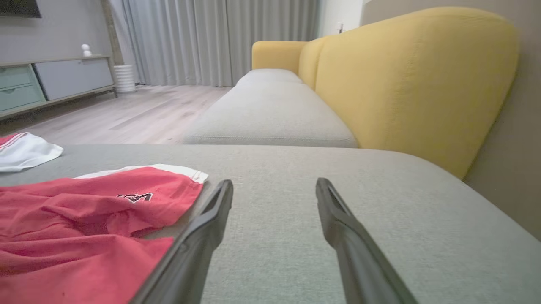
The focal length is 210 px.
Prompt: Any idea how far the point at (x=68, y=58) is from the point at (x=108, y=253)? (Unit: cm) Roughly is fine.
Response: 283 cm

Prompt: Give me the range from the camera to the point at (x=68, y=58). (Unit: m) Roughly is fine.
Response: 1.95 m

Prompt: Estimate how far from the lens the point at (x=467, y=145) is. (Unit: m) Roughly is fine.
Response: 0.56 m

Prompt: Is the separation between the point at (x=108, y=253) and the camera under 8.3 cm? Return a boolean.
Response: false

